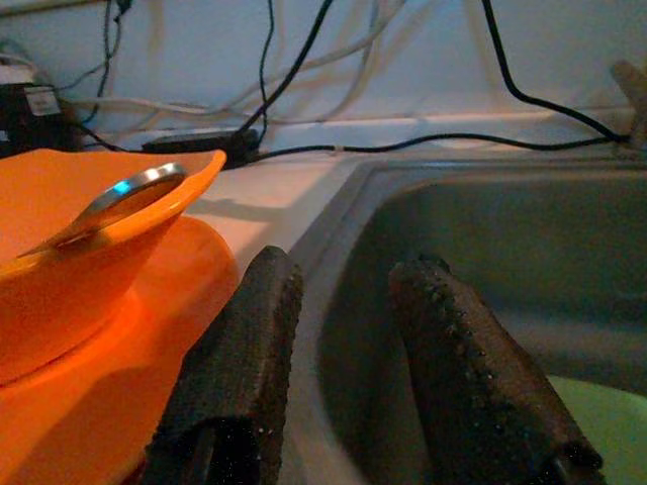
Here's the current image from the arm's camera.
Who's farther from the camera here, point (303,160) or point (530,43)? Point (303,160) is the farther one.
Who's farther from the camera here, point (495,88) or point (300,101)? Point (300,101) is the farther one.
Who's farther from the camera here, point (394,34) or point (109,68)? Point (109,68) is the farther one.
